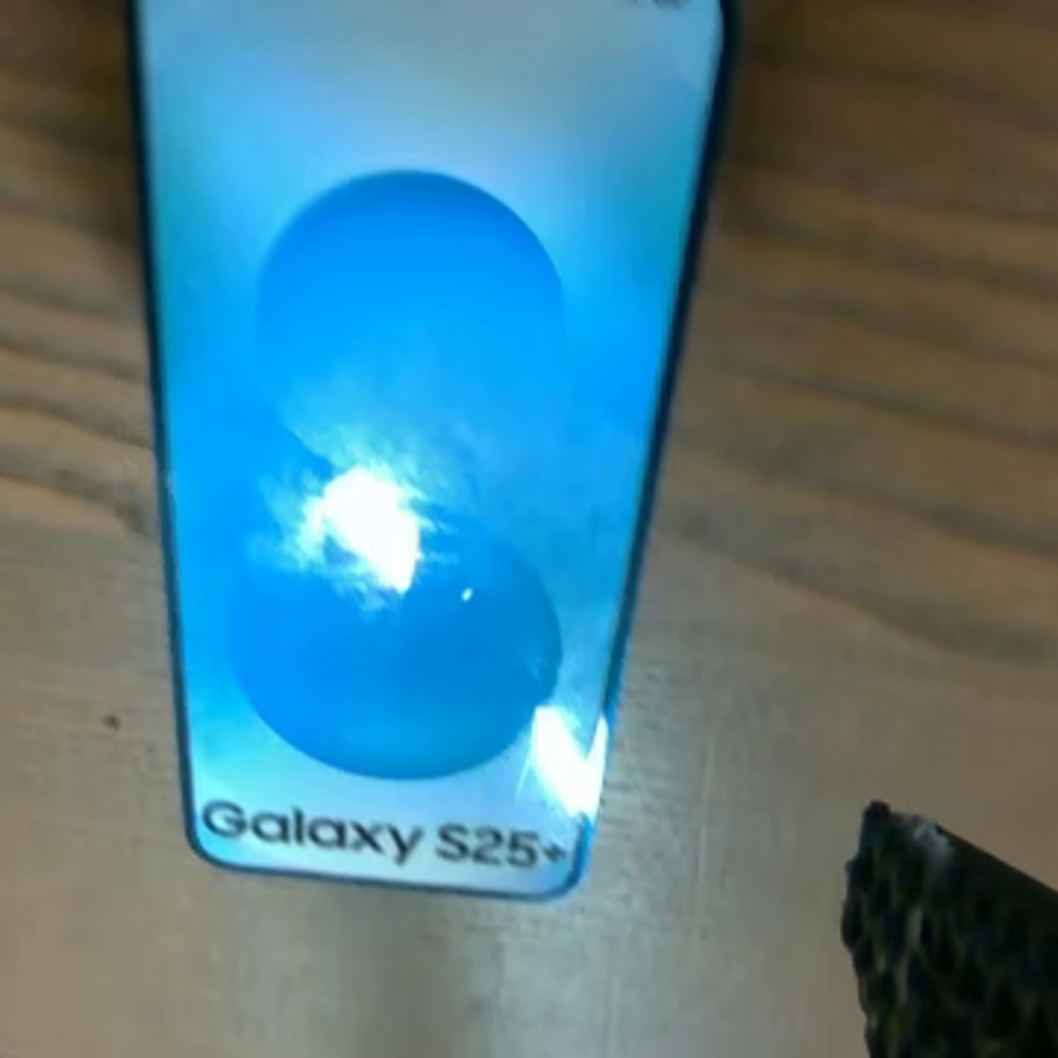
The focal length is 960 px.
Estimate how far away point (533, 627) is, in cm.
15.3
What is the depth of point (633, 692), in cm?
16.9
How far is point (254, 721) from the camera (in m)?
0.166
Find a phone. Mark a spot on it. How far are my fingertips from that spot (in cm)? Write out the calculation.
Where the fingertips would meet: pixel (395, 868), depth ≈ 9.5 cm
Phone: pixel (427, 160), depth ≈ 12.2 cm
Forward = object depth − fingertip depth = 12.2 − 9.5 = 2.7 cm
Right of the fingertips ≈ 0.4 cm
Down from the fingertips ≈ -8.1 cm
Total distance = √(forward² + right² + down²) = √(2.7² + 0.4² + (-8.1)²) = 8.5 cm
